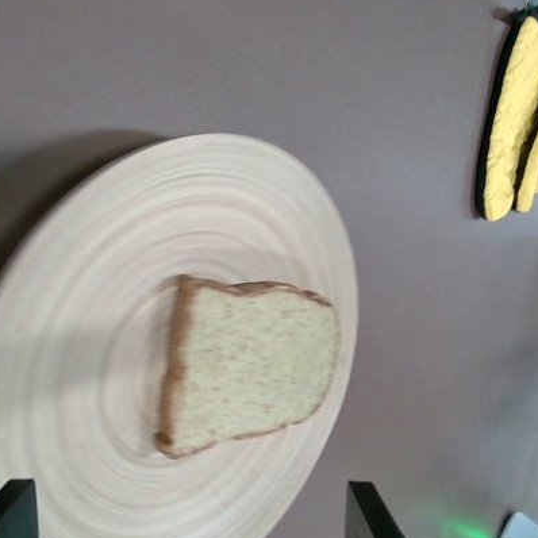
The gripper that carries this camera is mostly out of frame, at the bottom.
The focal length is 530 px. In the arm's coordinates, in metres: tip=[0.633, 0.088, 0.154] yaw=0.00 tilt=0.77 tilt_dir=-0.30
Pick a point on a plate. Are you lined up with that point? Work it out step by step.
Plate: at (65, 362)
Where the gripper would land, going straight down: (23, 388)
Offset right in the picture ≈ 0.026 m
Offset up in the picture ≈ 0.003 m
Picture right, in the arm's axes = (cos(yaw), sin(yaw)) = (cos(0.00), sin(0.00)) = (1.000, 0.000)
Picture up, in the arm's axes = (-sin(yaw), cos(yaw)) = (0.000, 1.000)
Move = offset right · picture right + offset up · picture up = 0.026 · (1.000, 0.000) + 0.003 · (0.000, 1.000) = (0.026, 0.003) m
Goal = tip + move = (0.633, 0.088) + (0.026, 0.003) = (0.659, 0.091) m
Distance to move = √(0.026² + 0.003²) = 0.026 m
Lined up (within 0.02 m)? 0.026 ≥ 0.02, so no
